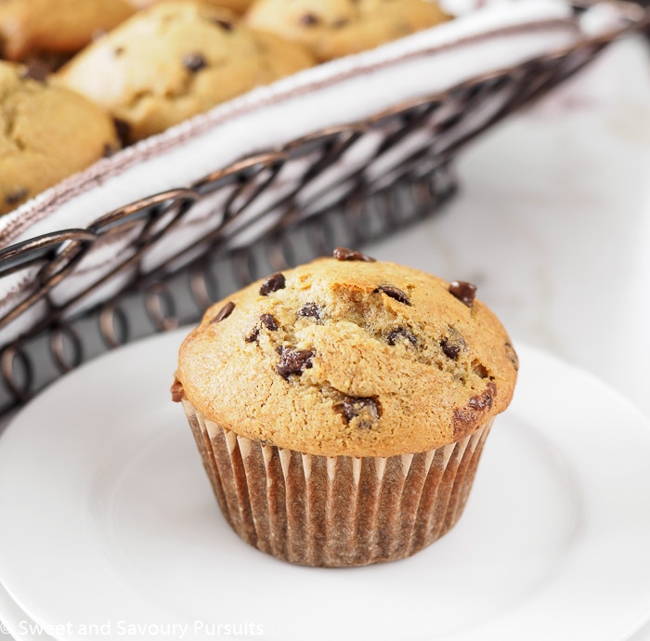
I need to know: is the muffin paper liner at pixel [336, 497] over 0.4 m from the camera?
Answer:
no
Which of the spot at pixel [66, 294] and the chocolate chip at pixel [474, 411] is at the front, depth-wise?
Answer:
the chocolate chip at pixel [474, 411]
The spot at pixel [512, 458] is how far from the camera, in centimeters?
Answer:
31.3 cm
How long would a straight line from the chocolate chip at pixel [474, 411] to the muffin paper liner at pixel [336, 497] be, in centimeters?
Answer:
3.7 cm
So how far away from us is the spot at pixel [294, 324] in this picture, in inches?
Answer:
11.0 in
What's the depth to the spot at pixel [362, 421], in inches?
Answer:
10.4 in
